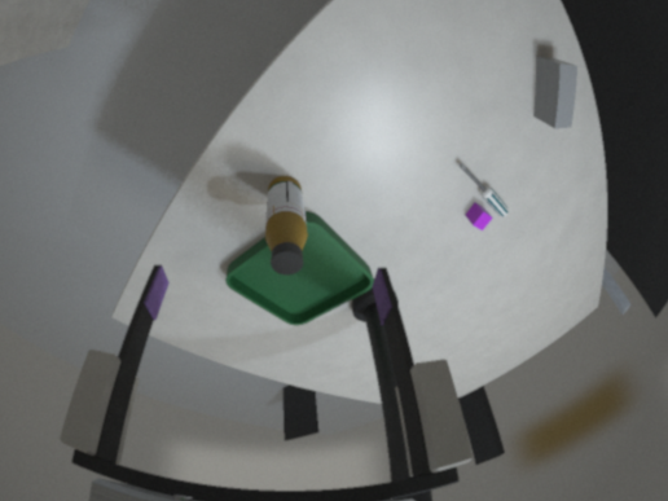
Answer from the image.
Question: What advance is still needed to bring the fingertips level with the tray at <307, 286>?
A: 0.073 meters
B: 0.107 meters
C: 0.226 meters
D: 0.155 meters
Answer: C

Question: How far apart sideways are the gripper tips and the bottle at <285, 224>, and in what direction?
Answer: right: 0.005 meters

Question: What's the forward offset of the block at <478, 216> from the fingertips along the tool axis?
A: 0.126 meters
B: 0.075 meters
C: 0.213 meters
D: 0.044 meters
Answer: C

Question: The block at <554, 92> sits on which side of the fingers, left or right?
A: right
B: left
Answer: A

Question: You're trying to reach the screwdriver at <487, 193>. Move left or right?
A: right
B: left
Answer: A

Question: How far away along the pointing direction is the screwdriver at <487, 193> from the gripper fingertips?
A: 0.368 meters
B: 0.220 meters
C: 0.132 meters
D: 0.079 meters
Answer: B

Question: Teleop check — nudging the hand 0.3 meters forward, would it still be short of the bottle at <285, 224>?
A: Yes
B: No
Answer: B

